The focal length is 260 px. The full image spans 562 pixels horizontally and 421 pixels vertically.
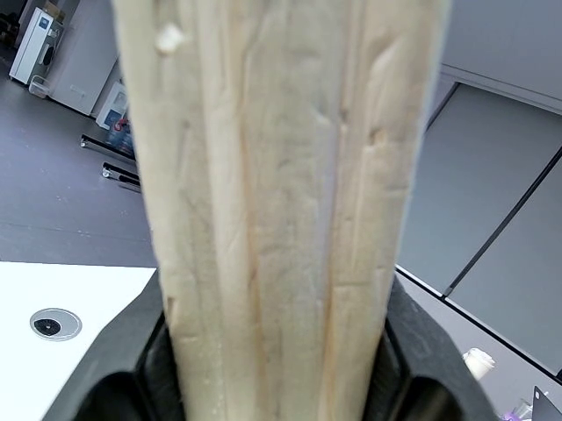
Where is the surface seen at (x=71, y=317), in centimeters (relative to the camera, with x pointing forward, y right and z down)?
(37.4, -29.3, 12.3)

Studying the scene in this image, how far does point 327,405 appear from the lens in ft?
0.217

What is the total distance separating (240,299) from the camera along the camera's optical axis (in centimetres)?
5.7

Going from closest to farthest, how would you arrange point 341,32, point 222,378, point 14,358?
1. point 341,32
2. point 222,378
3. point 14,358

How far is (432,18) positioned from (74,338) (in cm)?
46.1

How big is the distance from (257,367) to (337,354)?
19mm

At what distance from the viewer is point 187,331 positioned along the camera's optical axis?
6.0 centimetres

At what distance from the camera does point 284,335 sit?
0.198 feet

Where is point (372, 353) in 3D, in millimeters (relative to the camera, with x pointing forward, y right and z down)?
(61, 21, 28)

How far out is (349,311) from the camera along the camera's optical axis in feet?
0.191

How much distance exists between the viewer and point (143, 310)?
0.064 meters

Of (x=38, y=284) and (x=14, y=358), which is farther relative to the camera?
(x=38, y=284)

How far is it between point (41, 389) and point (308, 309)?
372 mm

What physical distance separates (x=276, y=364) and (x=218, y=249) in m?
0.031

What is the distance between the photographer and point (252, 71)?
43 mm

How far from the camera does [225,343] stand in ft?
0.200

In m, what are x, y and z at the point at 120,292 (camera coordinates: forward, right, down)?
(0.472, -0.282, 0.111)

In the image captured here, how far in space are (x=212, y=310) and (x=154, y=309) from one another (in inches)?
0.65

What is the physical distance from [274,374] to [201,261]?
1.28 inches

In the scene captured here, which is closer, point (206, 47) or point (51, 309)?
point (206, 47)

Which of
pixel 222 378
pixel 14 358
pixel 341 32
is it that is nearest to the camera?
pixel 341 32

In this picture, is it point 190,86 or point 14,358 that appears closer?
point 190,86

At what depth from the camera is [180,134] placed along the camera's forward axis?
4.7 centimetres
